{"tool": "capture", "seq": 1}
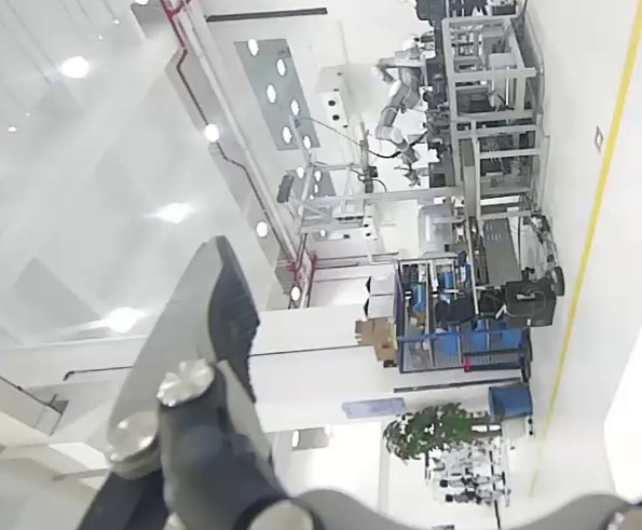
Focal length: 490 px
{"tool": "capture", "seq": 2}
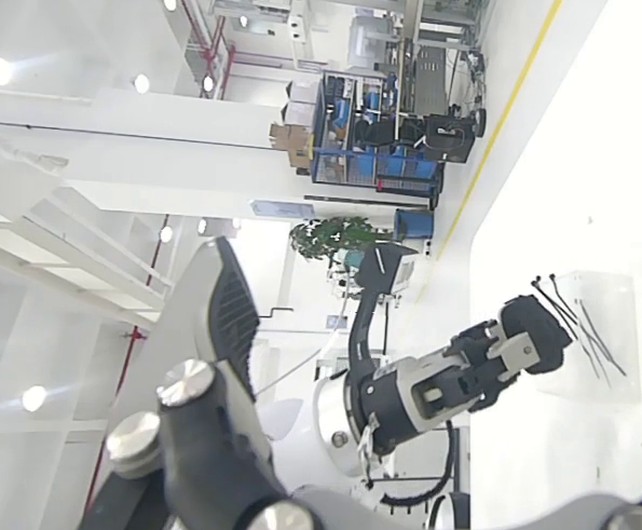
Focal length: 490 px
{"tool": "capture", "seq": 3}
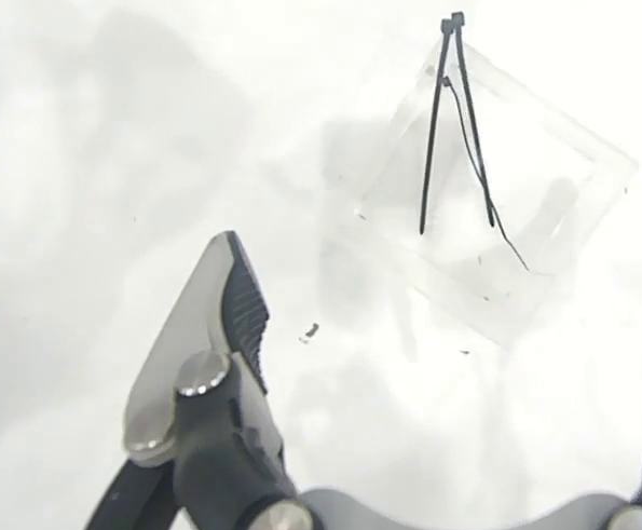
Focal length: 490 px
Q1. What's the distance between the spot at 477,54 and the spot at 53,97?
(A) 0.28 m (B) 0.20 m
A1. (B)

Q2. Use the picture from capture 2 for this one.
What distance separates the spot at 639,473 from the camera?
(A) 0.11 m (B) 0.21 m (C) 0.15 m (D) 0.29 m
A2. (D)

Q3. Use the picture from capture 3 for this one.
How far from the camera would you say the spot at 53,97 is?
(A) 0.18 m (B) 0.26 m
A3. (B)

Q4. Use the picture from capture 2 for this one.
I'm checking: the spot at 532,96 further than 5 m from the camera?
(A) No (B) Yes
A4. (A)

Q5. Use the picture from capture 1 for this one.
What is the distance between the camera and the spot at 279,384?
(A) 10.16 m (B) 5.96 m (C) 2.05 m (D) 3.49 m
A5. (B)

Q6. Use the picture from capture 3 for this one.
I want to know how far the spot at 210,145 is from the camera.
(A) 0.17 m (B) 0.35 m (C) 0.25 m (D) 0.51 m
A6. (C)

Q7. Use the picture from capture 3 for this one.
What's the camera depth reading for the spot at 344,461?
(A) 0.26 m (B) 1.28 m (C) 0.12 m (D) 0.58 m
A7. (A)

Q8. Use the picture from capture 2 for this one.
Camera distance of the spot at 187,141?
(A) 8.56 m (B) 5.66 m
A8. (B)

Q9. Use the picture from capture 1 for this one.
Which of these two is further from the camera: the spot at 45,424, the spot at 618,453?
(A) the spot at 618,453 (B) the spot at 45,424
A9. (B)

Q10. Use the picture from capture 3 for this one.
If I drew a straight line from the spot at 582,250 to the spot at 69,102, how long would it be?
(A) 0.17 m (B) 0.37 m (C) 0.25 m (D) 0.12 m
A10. (C)

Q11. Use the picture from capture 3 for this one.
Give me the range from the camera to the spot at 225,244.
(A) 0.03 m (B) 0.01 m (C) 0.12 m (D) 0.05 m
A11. (C)

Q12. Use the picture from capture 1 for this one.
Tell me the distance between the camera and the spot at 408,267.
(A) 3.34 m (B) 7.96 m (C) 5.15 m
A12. (C)

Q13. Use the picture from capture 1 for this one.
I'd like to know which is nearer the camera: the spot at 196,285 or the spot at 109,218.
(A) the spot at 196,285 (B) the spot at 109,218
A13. (A)

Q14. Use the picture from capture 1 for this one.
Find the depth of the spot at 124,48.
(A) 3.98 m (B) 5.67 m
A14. (B)

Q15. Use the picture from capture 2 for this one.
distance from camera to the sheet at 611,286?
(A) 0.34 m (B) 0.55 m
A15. (A)

